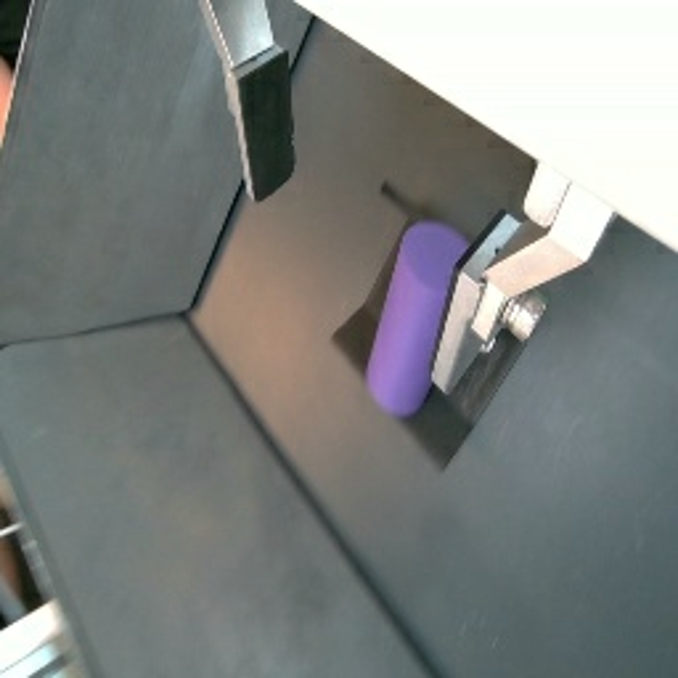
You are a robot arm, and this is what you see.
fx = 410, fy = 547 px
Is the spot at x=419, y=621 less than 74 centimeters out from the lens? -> yes
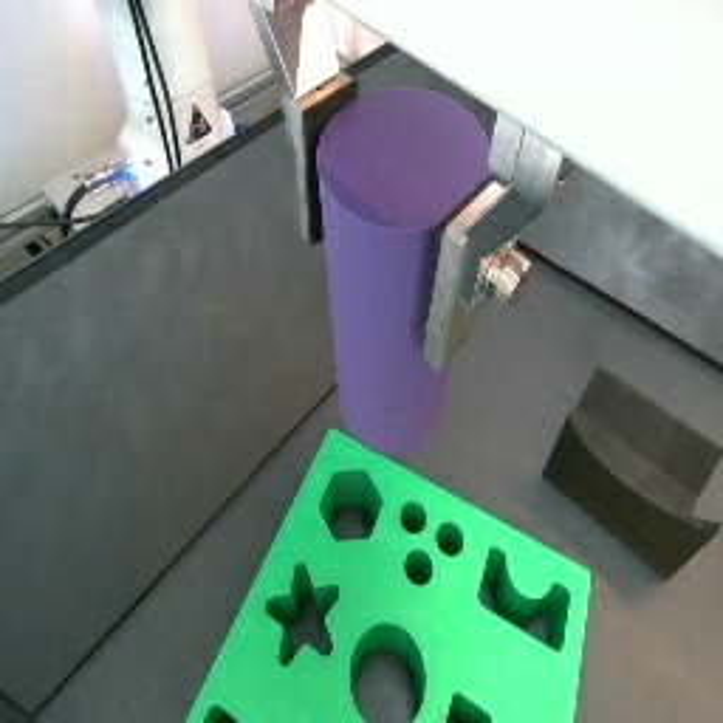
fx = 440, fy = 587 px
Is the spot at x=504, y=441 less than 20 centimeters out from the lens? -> no
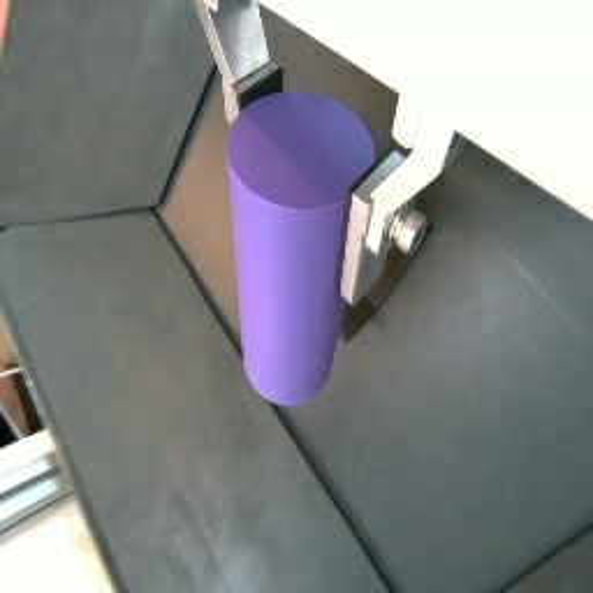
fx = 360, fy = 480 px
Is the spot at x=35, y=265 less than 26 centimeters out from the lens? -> no
